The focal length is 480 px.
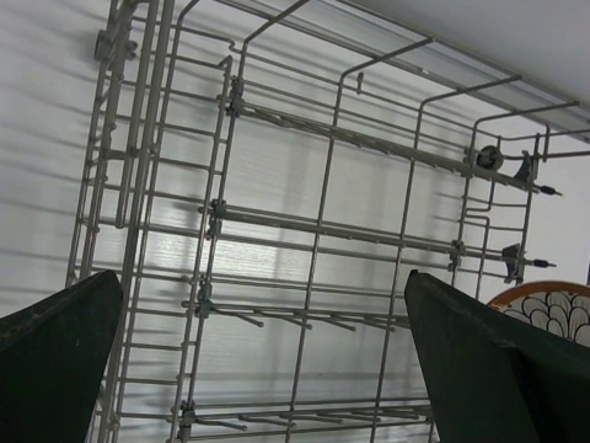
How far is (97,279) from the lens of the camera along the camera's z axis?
0.131m

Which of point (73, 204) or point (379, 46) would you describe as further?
point (379, 46)

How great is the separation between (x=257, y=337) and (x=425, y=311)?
0.383 m

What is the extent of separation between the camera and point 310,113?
51.4cm

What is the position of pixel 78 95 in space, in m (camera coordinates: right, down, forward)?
(-0.188, -0.109, 0.409)

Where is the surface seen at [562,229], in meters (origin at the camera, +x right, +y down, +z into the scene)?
(0.407, 0.012, 0.738)

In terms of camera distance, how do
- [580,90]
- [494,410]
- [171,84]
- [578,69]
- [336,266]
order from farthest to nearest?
[580,90] → [578,69] → [336,266] → [171,84] → [494,410]

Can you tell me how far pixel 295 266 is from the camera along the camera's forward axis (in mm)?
511

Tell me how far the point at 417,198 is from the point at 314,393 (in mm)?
258

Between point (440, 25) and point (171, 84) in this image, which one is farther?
point (440, 25)

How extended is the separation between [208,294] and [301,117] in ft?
0.660

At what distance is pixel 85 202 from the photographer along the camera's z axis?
41.6 centimetres

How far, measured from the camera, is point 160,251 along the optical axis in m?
0.445

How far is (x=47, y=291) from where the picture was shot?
0.404 metres

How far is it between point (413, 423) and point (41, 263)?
0.459 m

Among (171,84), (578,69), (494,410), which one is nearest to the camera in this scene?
(494,410)

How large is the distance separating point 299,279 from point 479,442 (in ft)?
1.374

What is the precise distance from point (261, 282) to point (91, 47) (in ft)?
0.883

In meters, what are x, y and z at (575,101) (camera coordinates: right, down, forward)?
(0.439, -0.187, 0.757)

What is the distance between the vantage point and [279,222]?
0.497 m

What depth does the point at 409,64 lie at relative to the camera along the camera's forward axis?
0.579 meters

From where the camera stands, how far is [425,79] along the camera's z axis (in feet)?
1.941
